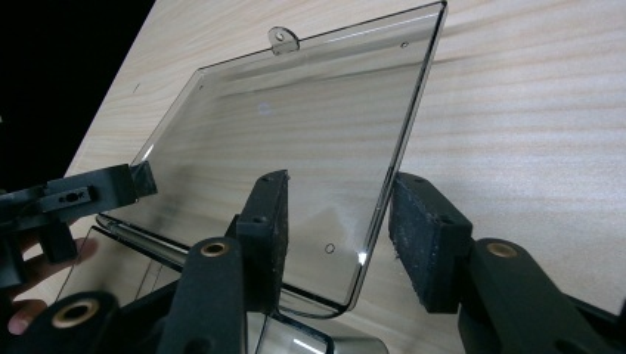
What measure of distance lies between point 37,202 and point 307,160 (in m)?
0.14

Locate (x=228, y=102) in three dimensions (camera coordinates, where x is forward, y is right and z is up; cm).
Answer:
(24.5, -6.4, 5.7)

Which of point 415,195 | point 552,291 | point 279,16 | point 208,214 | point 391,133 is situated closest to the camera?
point 552,291

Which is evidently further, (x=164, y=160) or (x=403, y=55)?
(x=164, y=160)

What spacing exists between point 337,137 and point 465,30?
0.08 m

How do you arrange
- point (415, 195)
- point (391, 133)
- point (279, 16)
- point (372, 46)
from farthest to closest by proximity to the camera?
point (279, 16) → point (372, 46) → point (391, 133) → point (415, 195)

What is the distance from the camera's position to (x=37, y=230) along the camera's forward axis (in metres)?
0.18

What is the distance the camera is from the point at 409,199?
85 mm

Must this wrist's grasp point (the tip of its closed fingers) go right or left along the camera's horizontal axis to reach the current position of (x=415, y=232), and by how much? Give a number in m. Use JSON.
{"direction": "right", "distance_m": 0.017}

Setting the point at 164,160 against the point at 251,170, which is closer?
the point at 251,170

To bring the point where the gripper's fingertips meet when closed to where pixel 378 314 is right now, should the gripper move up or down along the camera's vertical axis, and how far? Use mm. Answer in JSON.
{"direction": "down", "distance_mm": 45}

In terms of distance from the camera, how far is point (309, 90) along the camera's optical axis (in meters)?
0.19

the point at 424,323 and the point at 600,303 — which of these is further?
the point at 424,323

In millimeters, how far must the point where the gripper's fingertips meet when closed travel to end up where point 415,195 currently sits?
34

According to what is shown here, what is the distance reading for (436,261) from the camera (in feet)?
0.23

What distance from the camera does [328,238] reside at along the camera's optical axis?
134 mm

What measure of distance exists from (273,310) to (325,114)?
122 mm

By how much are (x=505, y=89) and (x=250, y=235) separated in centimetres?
11.3

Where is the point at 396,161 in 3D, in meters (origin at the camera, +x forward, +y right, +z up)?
(0.132, 0.034, 0.006)

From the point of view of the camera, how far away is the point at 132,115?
1.190 feet

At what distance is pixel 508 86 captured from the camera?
0.12 meters

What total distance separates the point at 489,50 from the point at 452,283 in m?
0.11

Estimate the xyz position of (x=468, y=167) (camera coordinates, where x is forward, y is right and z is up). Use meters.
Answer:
(0.120, 0.059, 0.004)

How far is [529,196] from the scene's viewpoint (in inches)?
4.13

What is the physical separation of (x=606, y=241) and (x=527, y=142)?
38 mm

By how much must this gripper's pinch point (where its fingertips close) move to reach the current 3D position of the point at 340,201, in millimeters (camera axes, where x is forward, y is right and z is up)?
(35, 4, -5)

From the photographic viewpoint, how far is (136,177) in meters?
0.21
